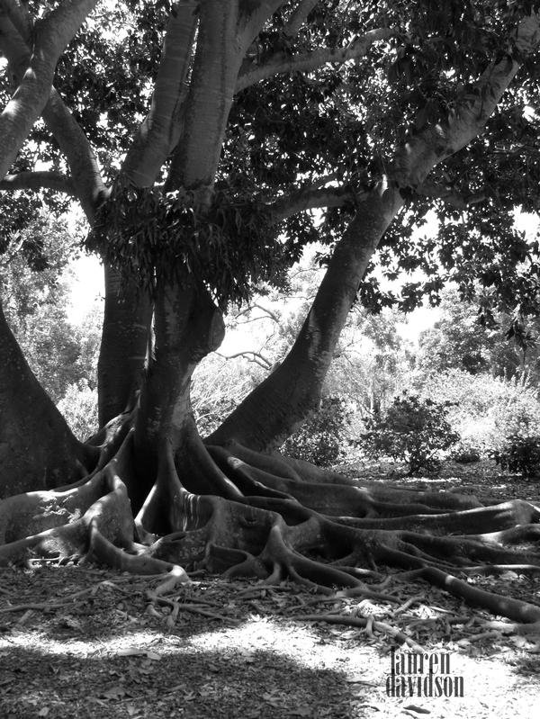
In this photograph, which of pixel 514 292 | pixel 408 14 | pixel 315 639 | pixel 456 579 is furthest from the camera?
pixel 514 292

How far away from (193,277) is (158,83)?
114 inches

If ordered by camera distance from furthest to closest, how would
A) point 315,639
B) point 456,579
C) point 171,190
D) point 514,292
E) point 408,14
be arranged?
point 514,292, point 408,14, point 171,190, point 456,579, point 315,639

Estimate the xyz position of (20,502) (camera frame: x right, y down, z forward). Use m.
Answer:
(-2.11, 1.21, 6.14)

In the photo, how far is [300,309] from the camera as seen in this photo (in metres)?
25.1

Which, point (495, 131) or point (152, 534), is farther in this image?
point (495, 131)

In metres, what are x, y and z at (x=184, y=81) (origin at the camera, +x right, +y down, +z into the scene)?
(-1.02, -3.32, 8.67)

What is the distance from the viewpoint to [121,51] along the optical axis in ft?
35.7

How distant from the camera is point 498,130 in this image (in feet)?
29.5

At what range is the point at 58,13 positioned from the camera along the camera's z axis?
20.4 ft

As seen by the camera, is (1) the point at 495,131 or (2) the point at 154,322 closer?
(2) the point at 154,322

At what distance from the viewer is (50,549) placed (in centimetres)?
582

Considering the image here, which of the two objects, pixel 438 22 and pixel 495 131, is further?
pixel 495 131

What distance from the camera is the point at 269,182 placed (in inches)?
426

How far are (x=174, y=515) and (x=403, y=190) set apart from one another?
4257mm

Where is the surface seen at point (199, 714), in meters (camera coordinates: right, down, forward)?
(-0.31, 1.58, 3.23)

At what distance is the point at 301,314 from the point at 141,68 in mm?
15096

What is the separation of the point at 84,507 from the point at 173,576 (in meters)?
1.64

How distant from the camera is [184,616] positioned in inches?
176

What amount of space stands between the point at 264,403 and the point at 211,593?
10.2 feet

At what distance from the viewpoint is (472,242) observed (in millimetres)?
12398

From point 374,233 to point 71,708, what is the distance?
6039mm

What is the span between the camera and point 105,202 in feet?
19.3
